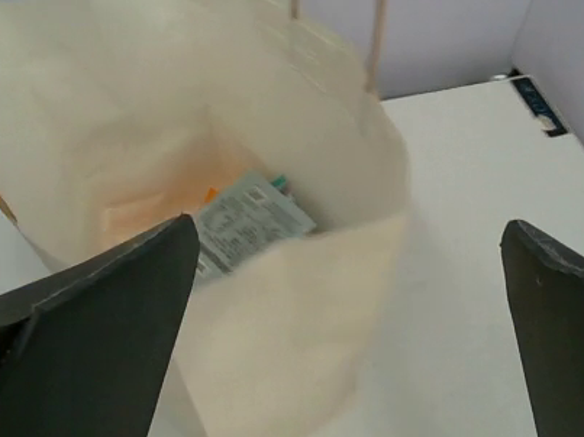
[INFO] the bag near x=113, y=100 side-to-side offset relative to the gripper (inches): 7.5 to the left
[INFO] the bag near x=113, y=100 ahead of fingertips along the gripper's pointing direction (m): 0.228
